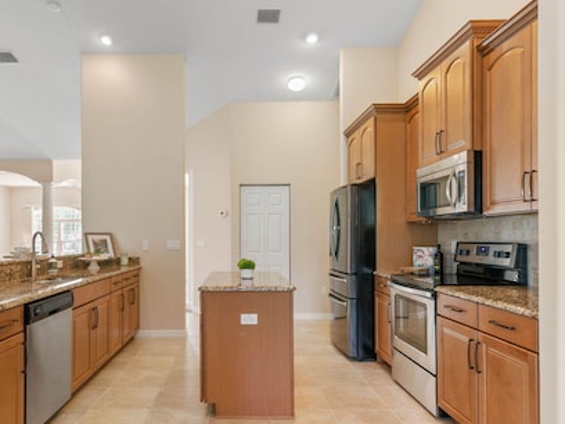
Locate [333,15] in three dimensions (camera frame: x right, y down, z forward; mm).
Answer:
(504, -2079, 4592)

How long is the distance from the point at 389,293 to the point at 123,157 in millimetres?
3403

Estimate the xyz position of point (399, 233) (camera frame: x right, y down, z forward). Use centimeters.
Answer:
(107, 21, 403)

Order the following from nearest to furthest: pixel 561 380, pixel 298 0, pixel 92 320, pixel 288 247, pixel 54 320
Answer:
1. pixel 561 380
2. pixel 54 320
3. pixel 92 320
4. pixel 298 0
5. pixel 288 247

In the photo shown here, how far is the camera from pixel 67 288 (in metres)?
2.70

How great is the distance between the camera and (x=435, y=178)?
3268mm

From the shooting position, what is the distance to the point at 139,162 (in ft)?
16.0

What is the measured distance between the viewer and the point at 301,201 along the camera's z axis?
20.3ft

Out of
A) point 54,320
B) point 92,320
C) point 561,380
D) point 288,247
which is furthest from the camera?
point 288,247

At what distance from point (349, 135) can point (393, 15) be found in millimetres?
1291

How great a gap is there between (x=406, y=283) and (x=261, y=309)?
3.94 feet

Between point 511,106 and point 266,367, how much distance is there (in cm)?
217

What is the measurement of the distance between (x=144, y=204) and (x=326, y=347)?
2726mm

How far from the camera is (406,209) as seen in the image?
13.2ft

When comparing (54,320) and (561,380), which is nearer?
(561,380)

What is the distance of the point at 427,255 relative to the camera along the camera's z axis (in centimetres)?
386

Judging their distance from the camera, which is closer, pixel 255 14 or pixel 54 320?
pixel 54 320

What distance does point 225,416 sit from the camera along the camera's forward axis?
2645mm

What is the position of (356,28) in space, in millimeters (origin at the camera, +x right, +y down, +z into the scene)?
(782, -2021, 4800)

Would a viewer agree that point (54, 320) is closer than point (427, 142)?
Yes

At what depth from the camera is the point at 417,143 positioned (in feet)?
12.7

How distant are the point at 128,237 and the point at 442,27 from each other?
4.02m

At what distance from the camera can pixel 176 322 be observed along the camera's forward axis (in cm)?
484
